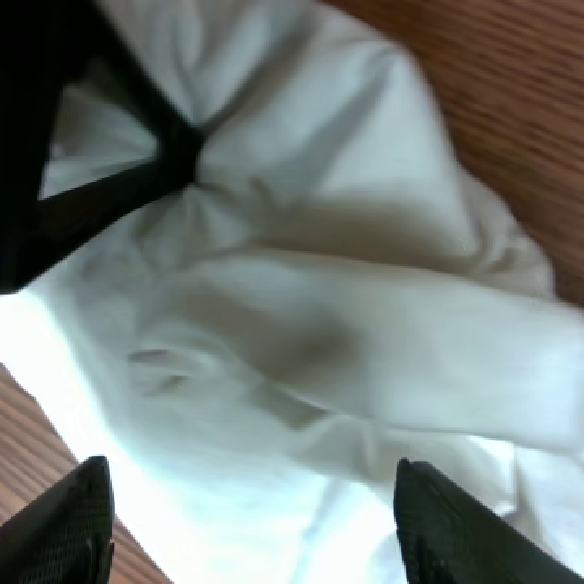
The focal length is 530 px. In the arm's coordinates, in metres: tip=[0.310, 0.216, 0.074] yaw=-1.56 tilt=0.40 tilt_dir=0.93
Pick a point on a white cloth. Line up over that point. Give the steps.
White cloth: at (309, 326)
Going straight down, the gripper lands at: (321, 394)
Gap right in the picture ~ -0.004 m
Gap up in the picture ~ 0.018 m
Picture right, in the arm's axes = (cos(yaw), sin(yaw)) = (cos(-1.56), sin(-1.56)) = (0.011, -1.000)
Picture up, in the arm's axes = (-sin(yaw), cos(yaw)) = (1.000, 0.011)
Move = gap right * picture right + gap up * picture up = -0.004 * (0.011, -1.000) + 0.018 * (1.000, 0.011) = (0.018, 0.004) m
Target = tip + move = (0.310, 0.216) + (0.018, 0.004) = (0.328, 0.220) m
Length of the move = sqrt(0.018**2 + 0.004**2) = 0.018 m
Lined up to begin with (within 0.02 m)? 0.018 < 0.02, so yes
